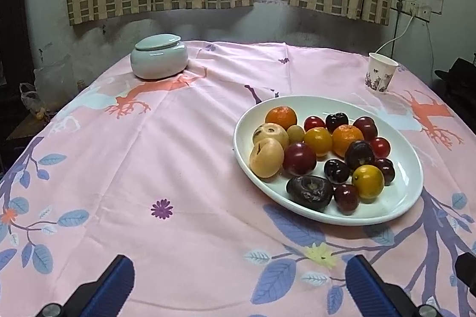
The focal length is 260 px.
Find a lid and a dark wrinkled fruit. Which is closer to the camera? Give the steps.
Lid: at (159, 41), depth ≈ 51.0 cm
Dark wrinkled fruit: at (310, 191), depth ≈ 25.7 cm
Comparison: 25.7 < 51.0
Closer: dark wrinkled fruit
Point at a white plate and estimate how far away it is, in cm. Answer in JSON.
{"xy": [398, 197], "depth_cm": 27.9}
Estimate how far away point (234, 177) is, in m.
0.31
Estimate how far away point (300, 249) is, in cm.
24.6
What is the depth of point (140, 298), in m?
0.20
